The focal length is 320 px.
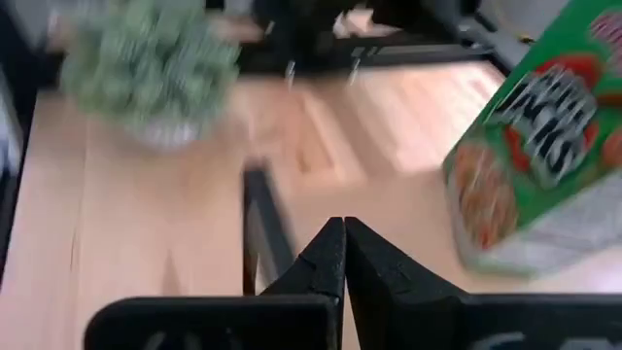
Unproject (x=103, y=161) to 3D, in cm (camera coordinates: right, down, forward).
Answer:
(-22.2, -1.4, 32.7)

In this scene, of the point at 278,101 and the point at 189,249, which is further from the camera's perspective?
the point at 278,101

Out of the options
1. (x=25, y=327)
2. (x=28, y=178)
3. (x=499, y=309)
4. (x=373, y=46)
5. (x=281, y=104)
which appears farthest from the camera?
(x=373, y=46)

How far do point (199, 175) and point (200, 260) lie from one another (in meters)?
0.10

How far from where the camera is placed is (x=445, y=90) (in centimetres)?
51.8

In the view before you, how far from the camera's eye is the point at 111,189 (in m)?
0.31

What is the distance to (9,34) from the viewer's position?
30.9 centimetres

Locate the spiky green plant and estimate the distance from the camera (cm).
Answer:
[151,62], 26.7 cm

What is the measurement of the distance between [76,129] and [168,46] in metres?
0.17

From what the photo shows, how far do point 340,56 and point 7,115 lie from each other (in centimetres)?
39.9

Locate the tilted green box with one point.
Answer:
[544, 146]

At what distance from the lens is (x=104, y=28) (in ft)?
0.81

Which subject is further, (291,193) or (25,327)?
(291,193)

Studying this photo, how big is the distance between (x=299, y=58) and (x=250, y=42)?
82 millimetres

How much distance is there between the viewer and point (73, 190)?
11.90 inches

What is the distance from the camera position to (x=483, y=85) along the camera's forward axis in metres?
0.55

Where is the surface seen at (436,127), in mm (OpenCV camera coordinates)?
(176, -69, 456)

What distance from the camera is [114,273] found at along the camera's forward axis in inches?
10.42

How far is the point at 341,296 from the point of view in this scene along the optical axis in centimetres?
6.1
